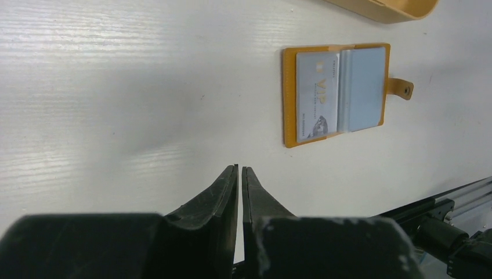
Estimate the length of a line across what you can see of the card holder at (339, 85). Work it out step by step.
Actual span ≈ 9.9 cm
Opposite edges: (344, 45), (350, 131)
Span in pixels = √((350 − 344)² + (131 − 45)²) = 86 px
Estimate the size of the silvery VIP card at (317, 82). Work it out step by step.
Actual span ≈ 9.1 cm
Opposite edges: (317, 52), (317, 137)
Span in pixels = 137 − 52 = 85 px
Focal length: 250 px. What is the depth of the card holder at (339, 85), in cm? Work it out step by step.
Distance from the camera = focal length × actual span / span in pixels = 250 × 9.9 / 86 = 28.8 cm
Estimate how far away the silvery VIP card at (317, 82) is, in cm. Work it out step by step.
Distance from the camera = focal length × actual span / span in pixels = 250 × 9.1 / 85 = 26.8 cm
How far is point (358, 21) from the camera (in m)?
0.284
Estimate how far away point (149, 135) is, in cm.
21.5
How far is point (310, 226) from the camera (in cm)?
3.3
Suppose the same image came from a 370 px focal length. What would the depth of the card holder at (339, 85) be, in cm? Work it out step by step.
Distance from the camera = focal length × actual span / span in pixels = 370 × 9.9 / 86 = 42.6 cm
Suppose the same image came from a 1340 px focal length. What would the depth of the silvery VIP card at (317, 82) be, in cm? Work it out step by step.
Distance from the camera = focal length × actual span / span in pixels = 1340 × 9.1 / 85 = 143.5 cm
